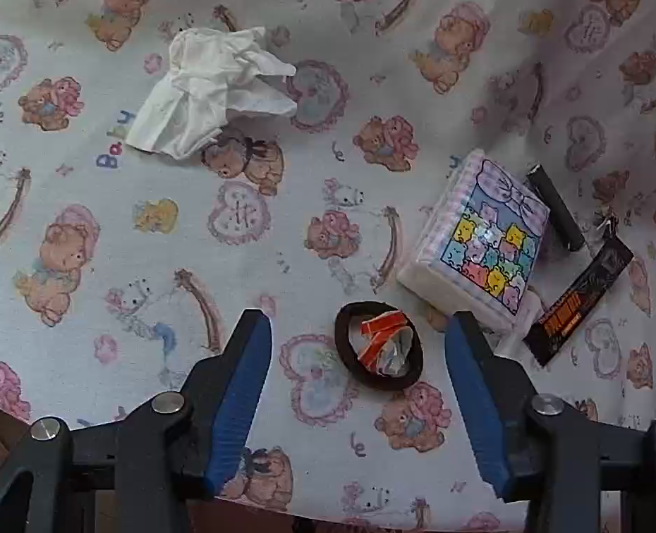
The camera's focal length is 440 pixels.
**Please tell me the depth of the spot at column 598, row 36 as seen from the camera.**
168 millimeters

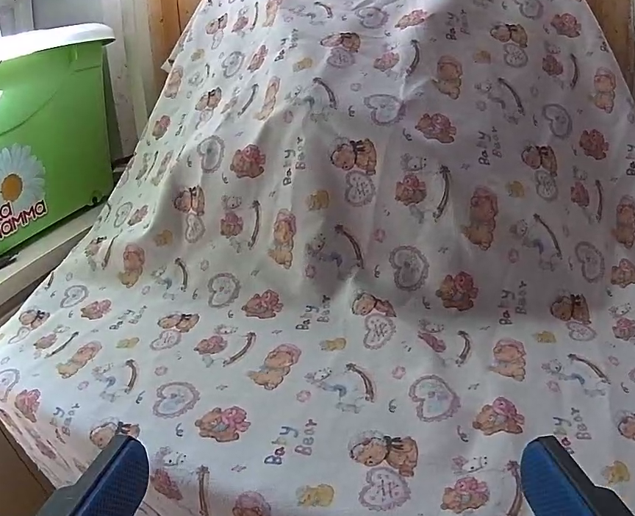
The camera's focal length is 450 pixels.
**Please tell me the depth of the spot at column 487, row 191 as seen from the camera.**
332 millimeters

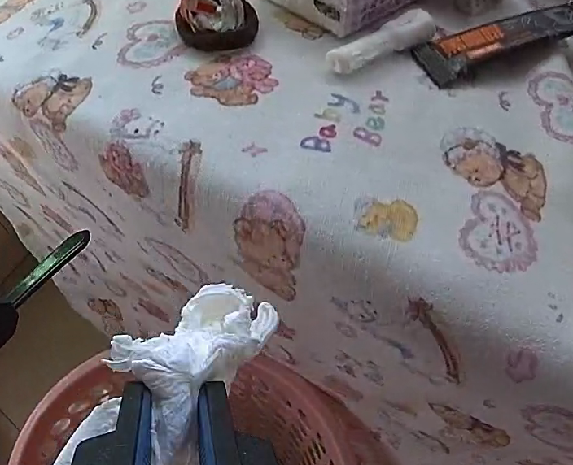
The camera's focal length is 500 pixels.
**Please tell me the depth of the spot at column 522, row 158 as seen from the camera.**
158 millimeters

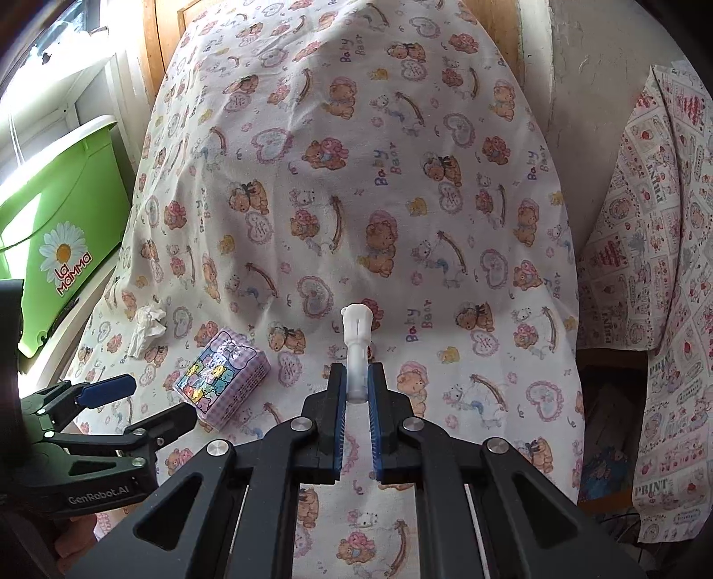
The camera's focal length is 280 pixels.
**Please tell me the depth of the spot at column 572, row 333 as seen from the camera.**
215 millimeters

